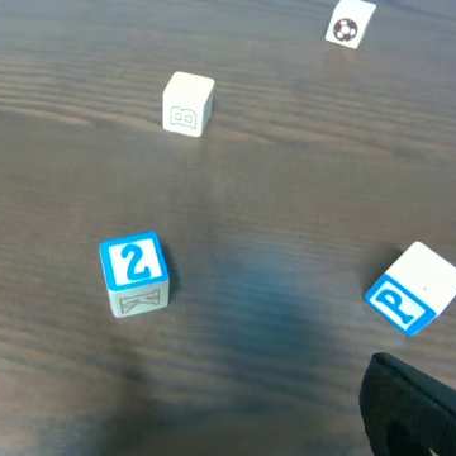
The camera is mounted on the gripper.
> Which way is the cube at <422, 283>, left or right of the gripper jaws? Tell me briefly.
Right, as far as I can tell.
> How far should I advance the hand so its fingertips are level with the cube at <422, 283>? Tell me briefly.
About 0.10 m.
